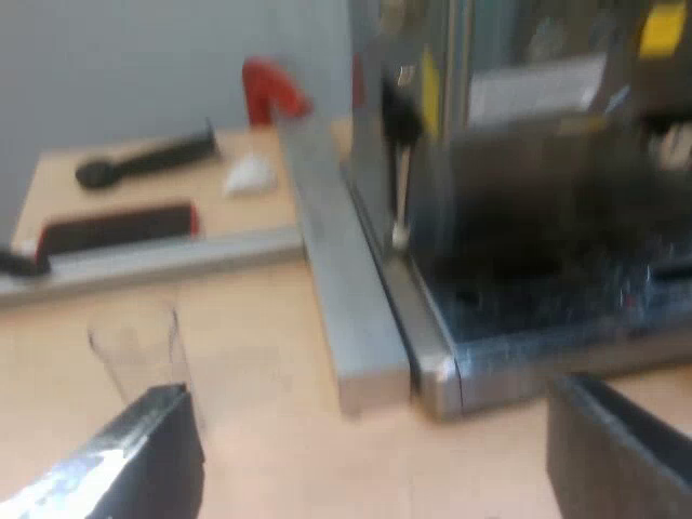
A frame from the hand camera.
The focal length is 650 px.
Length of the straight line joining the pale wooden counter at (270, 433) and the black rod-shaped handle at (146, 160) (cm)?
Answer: 39.0
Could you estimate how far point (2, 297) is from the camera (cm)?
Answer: 56.4
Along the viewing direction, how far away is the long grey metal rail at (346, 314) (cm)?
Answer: 48.8
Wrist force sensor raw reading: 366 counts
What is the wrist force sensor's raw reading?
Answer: 366 counts
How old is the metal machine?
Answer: I can't tell its age from a photo.
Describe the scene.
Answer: A blurry view shows a pale wooden surface with a clear glass on the left and a shiny metal machine on the right. Grey metal rails run across the surface, and behind them are some black items, a small white object and a red object. Dark gripper fingers show at the bottom corners.
